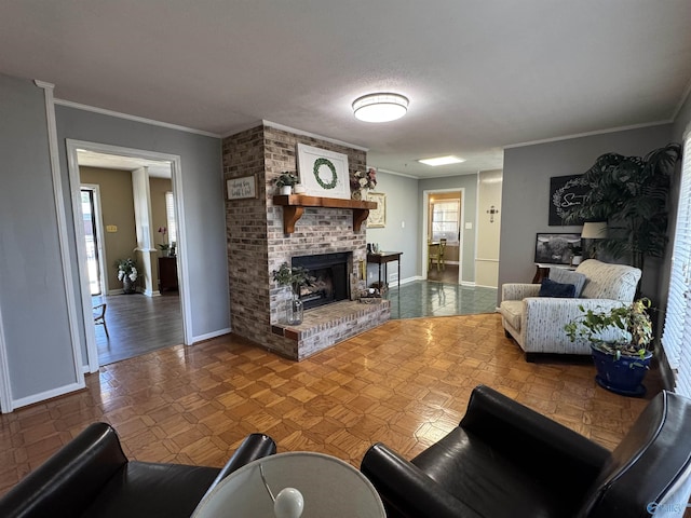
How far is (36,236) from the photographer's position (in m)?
2.43

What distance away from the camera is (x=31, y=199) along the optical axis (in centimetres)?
240

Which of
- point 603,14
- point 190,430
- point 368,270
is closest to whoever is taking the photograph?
point 603,14

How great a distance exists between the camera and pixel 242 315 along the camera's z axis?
3822 millimetres

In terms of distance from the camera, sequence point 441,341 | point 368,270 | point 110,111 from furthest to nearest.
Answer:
point 368,270
point 441,341
point 110,111

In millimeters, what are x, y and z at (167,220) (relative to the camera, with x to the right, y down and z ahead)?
(-3602, -777, 6676)

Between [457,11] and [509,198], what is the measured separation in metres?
3.32

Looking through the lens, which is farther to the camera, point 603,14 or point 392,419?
point 392,419

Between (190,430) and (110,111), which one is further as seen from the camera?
(110,111)

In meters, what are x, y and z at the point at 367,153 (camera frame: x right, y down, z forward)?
(0.33, -1.56, 4.86)

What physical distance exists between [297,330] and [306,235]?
1.11 metres

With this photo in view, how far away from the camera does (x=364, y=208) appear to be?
4.17 m

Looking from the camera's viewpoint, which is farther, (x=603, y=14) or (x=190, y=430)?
(x=190, y=430)

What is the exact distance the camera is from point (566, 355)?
10.6 ft

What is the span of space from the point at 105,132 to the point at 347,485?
355cm

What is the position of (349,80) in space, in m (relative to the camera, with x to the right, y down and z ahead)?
(0.03, -1.27, 2.33)

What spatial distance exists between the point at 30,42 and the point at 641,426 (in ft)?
10.4

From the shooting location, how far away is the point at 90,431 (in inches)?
49.9

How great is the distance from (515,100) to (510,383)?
7.69 ft

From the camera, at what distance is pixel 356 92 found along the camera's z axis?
8.32ft

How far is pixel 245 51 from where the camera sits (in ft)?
6.36

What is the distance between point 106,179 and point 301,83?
5578 mm

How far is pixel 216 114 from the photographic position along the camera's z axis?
3.04 meters
